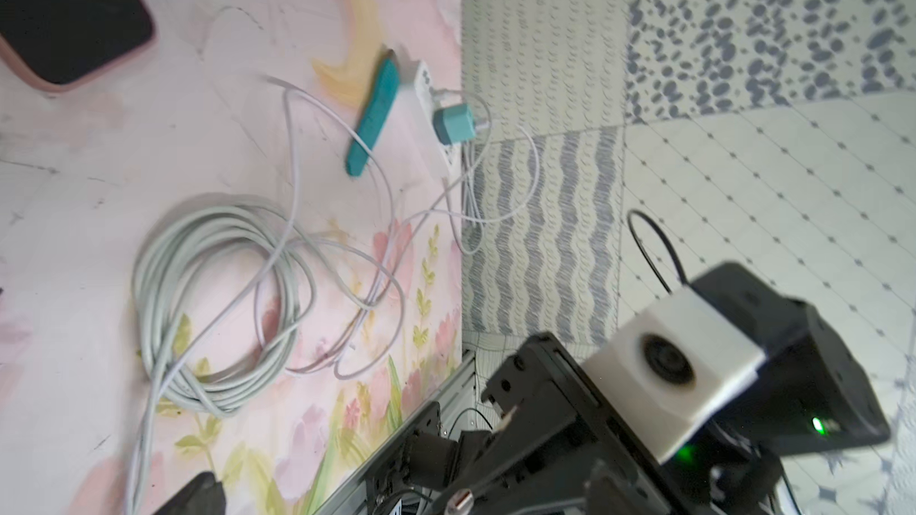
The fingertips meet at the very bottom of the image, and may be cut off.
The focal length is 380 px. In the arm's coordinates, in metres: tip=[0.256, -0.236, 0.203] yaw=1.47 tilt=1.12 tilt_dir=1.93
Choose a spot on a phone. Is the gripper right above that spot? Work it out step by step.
Phone: at (53, 6)
Spot straight below the gripper: (60, 376)
Offset right in the picture ≈ 0.000 m
Offset up in the picture ≈ 0.161 m
Picture right, in the arm's axes = (cos(yaw), sin(yaw)) = (cos(1.47), sin(1.47)) = (0.101, 0.995)
Picture up, in the arm's axes = (-sin(yaw), cos(yaw)) = (-0.995, 0.101)
Move = offset right * picture right + offset up * picture up = 0.000 * (0.101, 0.995) + 0.161 * (-0.995, 0.101) = (-0.160, 0.016) m
New position = tip + move = (0.256, -0.236) + (-0.160, 0.016) = (0.096, -0.220) m
Length of the move = sqrt((-0.160)^2 + 0.016^2) = 0.161 m
Lined up (within 0.02 m)? 0.161 >= 0.02, so no
